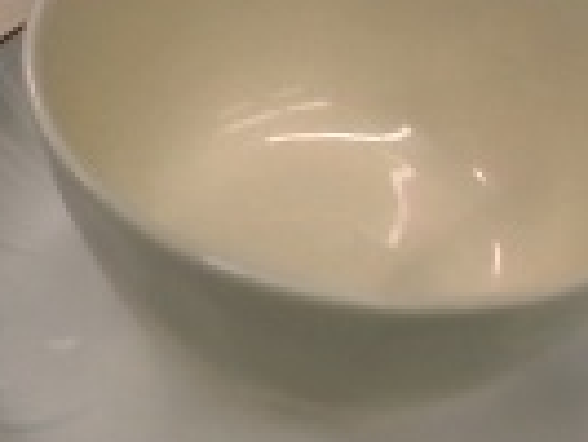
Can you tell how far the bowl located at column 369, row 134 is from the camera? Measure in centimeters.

24.1 cm

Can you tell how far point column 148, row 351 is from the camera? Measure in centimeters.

20.2 cm

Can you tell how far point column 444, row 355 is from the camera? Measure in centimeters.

14.5 cm

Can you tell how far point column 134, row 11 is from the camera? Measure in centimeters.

19.3 cm

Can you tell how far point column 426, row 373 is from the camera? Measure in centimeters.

15.2 cm

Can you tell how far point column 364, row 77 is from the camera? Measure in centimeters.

23.0 cm

